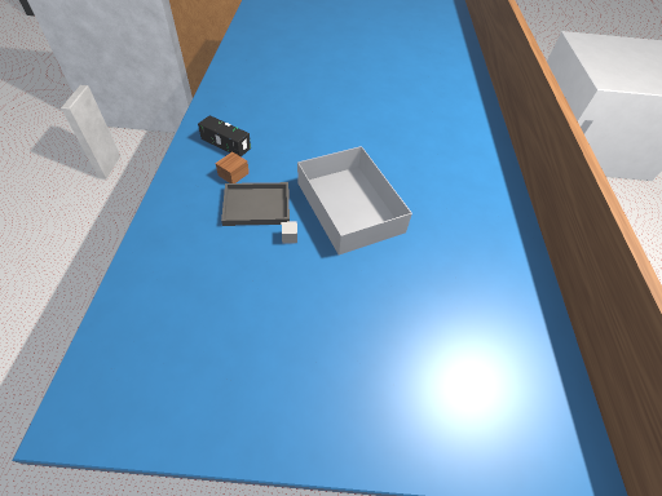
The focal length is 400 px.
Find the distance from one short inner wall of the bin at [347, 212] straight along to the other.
Approx. 205 millimetres.
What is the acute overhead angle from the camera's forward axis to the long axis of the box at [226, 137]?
Approx. 63 degrees.
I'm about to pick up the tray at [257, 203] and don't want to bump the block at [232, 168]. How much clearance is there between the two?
Approx. 11 millimetres.
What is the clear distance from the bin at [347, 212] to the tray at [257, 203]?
Approx. 24 millimetres.
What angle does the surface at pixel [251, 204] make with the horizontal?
Approx. 0 degrees.
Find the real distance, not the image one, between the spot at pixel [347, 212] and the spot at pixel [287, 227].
Approx. 138 millimetres.
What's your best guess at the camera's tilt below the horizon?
Approx. 53 degrees.
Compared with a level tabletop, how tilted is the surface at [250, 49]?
Approx. 0 degrees.
